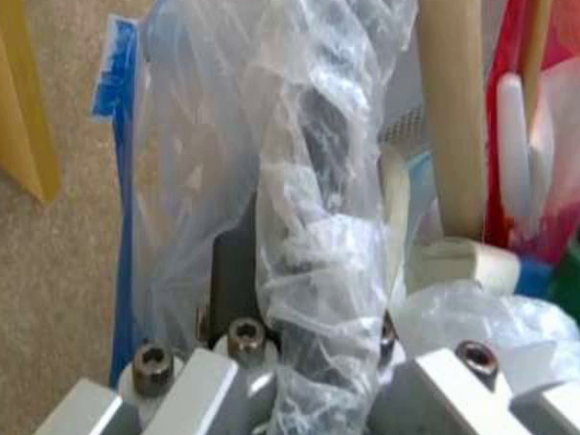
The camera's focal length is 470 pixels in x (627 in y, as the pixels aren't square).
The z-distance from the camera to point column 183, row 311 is 15 centimeters.
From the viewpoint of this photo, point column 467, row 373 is 9 centimeters away.
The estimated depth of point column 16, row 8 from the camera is 33 centimeters.
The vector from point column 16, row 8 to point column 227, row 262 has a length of 32 centimeters.
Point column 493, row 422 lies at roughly 8 centimeters from the camera.
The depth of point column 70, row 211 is 47 centimeters.
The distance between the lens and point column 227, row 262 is 11 centimeters.
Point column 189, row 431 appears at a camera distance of 7 centimeters.
